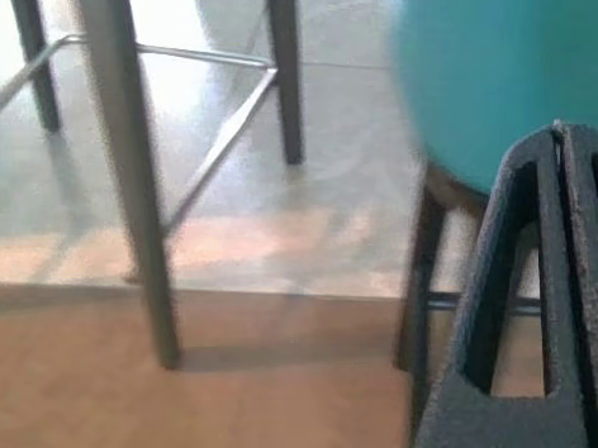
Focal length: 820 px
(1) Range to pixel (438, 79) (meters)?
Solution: 0.329
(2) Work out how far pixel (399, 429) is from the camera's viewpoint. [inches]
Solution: 36.7
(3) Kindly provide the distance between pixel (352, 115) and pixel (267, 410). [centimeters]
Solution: 60.9
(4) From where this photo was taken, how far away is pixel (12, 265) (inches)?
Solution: 45.6
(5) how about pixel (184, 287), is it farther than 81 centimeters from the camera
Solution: Yes.
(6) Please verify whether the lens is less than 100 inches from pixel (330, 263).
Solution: Yes.
